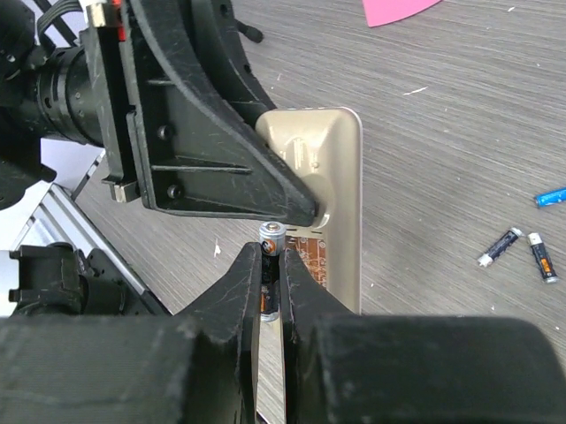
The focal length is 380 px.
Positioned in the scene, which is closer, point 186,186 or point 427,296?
point 186,186

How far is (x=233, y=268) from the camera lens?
0.12 m

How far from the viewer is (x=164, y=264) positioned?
0.51 metres

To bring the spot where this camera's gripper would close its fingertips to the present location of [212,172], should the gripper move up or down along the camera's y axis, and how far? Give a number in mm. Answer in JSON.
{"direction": "up", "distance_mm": 36}

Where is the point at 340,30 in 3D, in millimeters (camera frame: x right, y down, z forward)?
(73, -235, 493)

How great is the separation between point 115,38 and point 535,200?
1.120 feet

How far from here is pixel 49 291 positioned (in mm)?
399

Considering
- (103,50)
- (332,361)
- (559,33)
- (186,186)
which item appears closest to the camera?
(332,361)

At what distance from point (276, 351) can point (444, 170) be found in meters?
0.25

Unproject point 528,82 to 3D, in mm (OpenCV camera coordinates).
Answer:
(234, -124, 365)

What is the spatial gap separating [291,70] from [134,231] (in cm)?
31.9

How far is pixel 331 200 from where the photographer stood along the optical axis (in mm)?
172

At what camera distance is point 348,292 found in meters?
0.19

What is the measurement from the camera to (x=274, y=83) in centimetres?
51.8

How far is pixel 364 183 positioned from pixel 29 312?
1.228 ft

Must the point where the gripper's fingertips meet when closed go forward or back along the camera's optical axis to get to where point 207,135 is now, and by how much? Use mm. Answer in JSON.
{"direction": "forward", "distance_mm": 28}

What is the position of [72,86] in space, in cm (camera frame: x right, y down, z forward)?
(-11.0, -6.6, 19.7)

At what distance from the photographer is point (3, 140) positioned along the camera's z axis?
0.22 meters

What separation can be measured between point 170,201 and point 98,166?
53.4 cm

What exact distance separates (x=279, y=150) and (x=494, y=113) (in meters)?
0.29

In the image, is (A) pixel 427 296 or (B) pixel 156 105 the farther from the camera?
(A) pixel 427 296

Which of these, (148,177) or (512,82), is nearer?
(148,177)

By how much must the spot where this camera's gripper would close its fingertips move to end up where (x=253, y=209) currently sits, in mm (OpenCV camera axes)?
(-10, -18, 33)

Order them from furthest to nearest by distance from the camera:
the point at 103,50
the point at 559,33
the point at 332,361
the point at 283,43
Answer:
the point at 283,43
the point at 559,33
the point at 103,50
the point at 332,361

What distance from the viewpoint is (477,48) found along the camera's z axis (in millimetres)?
399

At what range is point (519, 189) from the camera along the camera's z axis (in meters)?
0.34

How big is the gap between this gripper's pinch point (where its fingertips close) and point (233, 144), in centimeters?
5.6
